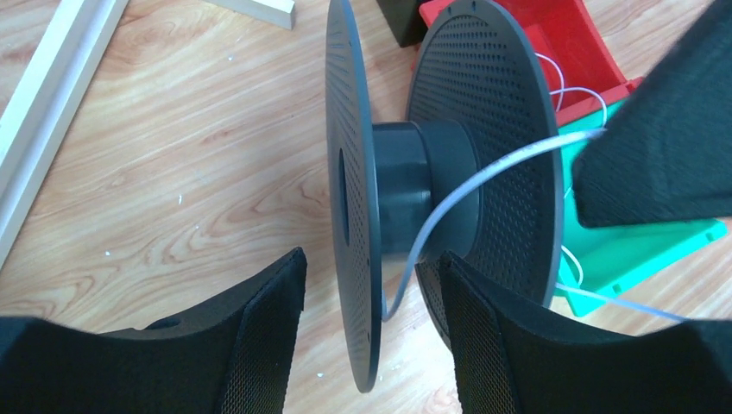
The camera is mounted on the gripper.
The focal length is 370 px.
(1) Tell me the distance from the viewpoint to the point at (x=164, y=324).
Solution: 0.076 metres.
(2) Which one's nearer, the point at (x=410, y=53) or the point at (x=626, y=171)?
Solution: The point at (x=626, y=171).
(3) How much distance separates the camera from the point at (x=483, y=256)?
Solution: 0.169 metres.
(4) the depth at the point at (x=134, y=182)?
Solution: 0.288 metres.
(5) What distance is the point at (x=105, y=71) from the camera at?
Solution: 0.298 metres.
(6) So how far away from us is the point at (x=437, y=355) in this picture?
Solution: 0.302 metres.
